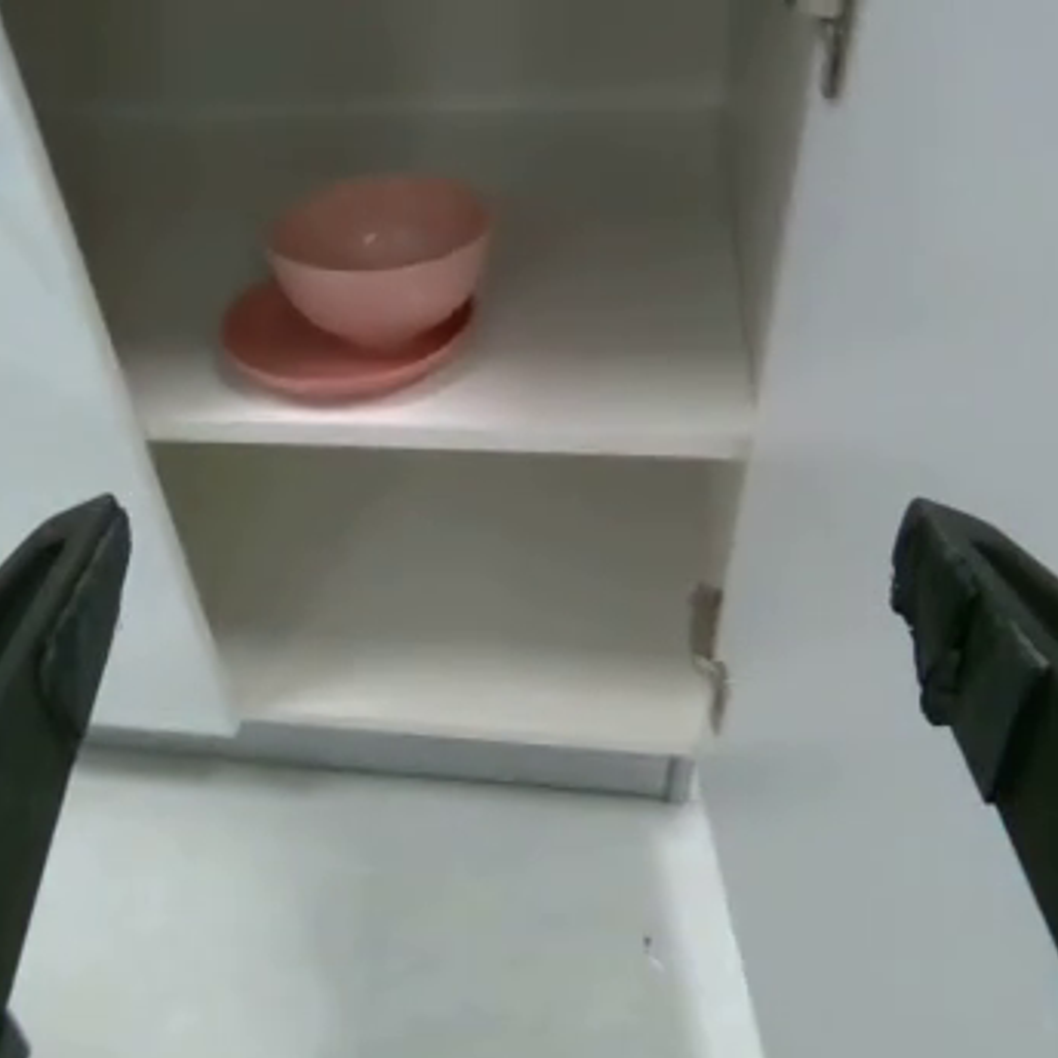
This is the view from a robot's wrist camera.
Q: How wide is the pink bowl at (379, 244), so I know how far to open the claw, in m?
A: 0.125 m
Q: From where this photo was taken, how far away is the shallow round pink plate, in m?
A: 0.623 m
